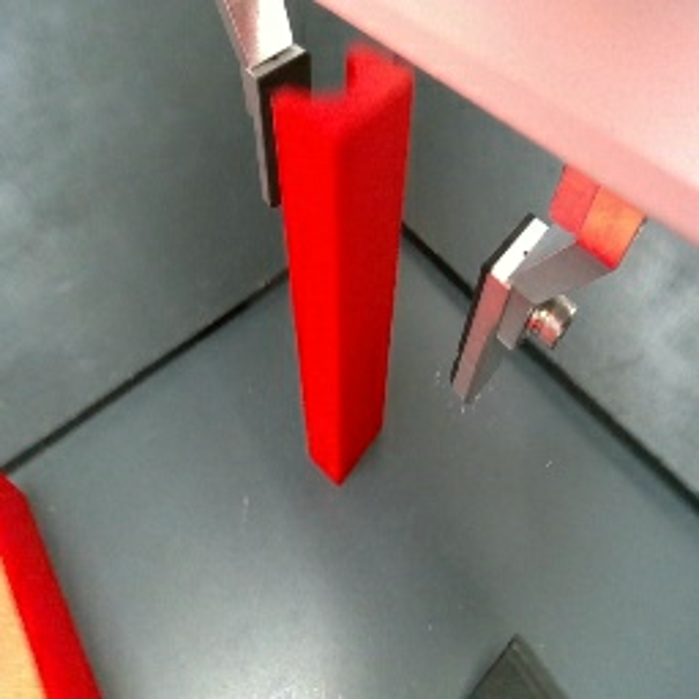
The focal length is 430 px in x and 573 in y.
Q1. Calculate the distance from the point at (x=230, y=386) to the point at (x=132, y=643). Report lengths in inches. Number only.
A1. 4.3

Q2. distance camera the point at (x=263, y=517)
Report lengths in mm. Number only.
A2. 217

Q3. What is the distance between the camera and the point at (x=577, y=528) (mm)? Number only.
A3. 213

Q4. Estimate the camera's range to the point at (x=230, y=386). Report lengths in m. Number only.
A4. 0.256

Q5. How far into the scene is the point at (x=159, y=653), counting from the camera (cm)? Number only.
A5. 18.8

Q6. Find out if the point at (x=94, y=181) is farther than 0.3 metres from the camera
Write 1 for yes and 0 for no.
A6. 0

